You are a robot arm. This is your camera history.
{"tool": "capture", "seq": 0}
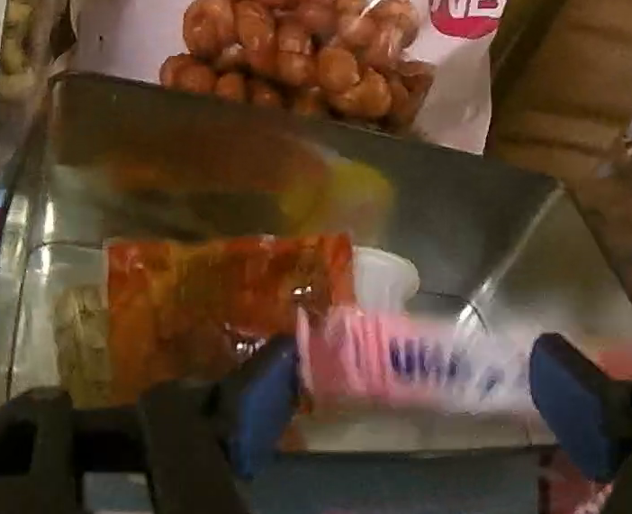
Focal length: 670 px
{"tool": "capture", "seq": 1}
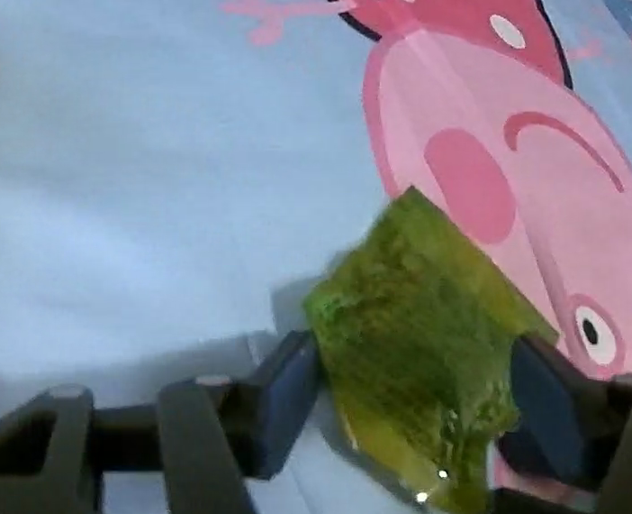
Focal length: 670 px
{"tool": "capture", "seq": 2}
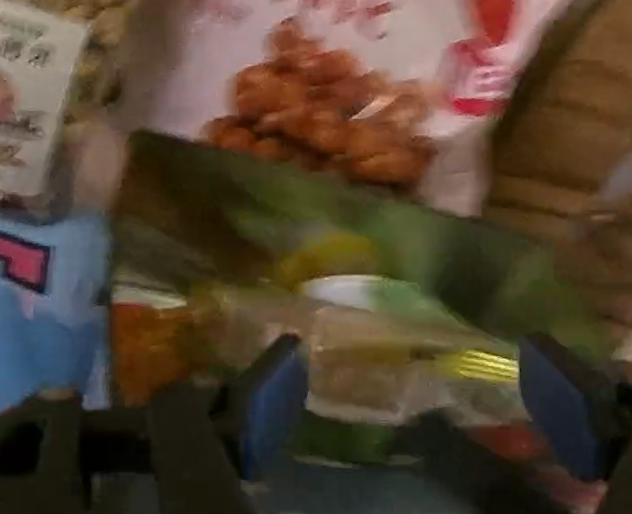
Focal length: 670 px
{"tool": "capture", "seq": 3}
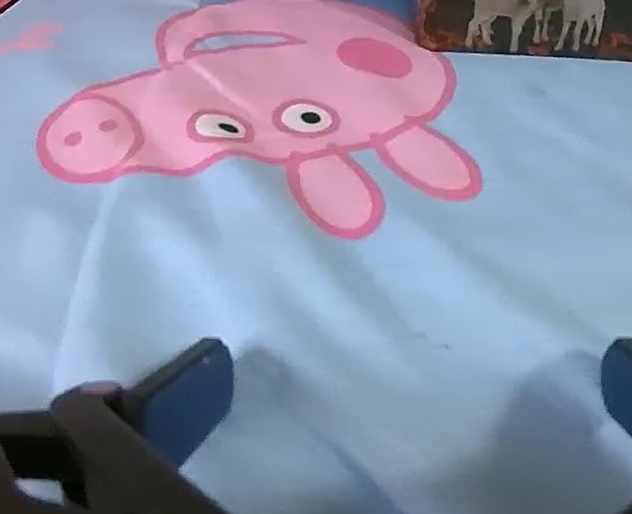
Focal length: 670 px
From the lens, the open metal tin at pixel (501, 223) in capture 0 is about 27 centimeters away.
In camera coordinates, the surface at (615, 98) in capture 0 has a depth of 39 centimeters.
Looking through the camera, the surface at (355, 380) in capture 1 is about 15 centimeters away.
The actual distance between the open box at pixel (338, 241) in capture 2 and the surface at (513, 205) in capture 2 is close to 24 centimeters.
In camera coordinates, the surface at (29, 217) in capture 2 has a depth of 27 centimeters.
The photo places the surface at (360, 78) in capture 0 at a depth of 25 centimeters.
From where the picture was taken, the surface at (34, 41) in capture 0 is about 22 centimeters away.
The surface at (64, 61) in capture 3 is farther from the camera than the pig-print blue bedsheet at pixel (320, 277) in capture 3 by 9 centimeters.
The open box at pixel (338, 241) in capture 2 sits 27 centimeters from the camera.
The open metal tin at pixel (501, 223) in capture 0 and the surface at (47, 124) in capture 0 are 18 centimeters apart.
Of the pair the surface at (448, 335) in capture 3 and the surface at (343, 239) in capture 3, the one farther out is the surface at (343, 239) in capture 3.
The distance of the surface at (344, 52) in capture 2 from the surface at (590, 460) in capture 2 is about 22 centimeters.
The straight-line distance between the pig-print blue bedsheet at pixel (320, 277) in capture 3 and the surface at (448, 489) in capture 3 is 7 centimeters.
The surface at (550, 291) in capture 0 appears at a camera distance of 25 centimeters.
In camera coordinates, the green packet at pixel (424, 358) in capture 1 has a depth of 15 centimeters.
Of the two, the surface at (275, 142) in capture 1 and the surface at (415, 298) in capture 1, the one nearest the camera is the surface at (415, 298) in capture 1.
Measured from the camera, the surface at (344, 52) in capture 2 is 28 centimeters away.
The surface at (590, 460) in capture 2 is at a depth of 10 centimeters.
